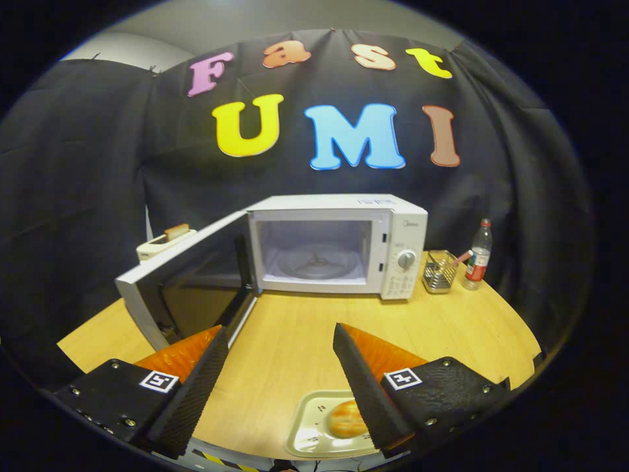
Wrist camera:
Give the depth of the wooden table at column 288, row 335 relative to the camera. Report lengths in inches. ~14.5 inches
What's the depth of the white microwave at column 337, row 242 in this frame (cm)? ~67.6 centimetres
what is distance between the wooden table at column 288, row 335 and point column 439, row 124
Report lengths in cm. ~90.8 centimetres
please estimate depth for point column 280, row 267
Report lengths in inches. ~22.4 inches
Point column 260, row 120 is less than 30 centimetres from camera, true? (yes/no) No
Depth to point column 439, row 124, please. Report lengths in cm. ~59.8 centimetres
